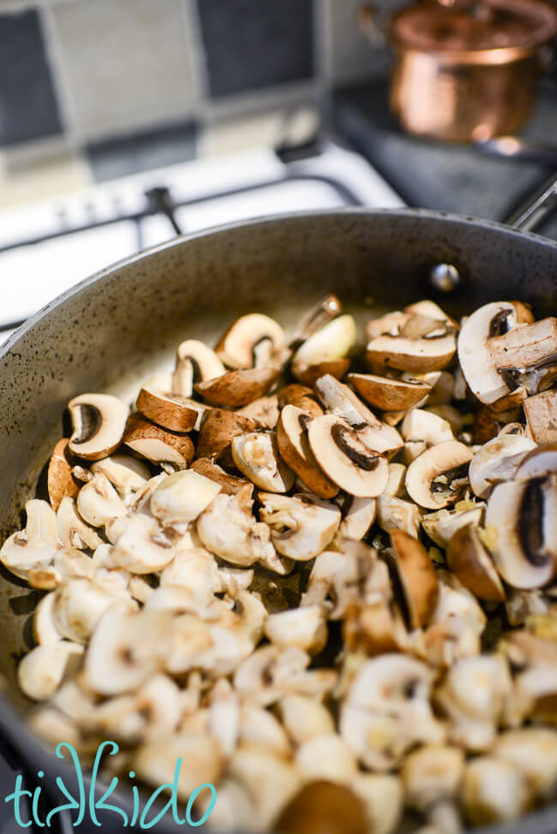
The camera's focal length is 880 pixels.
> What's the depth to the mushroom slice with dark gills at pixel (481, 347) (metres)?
Approx. 0.380 m
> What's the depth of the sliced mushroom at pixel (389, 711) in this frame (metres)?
Approx. 0.279 m
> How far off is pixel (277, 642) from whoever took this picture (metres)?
Approx. 0.309 m
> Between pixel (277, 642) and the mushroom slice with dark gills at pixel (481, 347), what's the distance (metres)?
Approx. 0.158 m
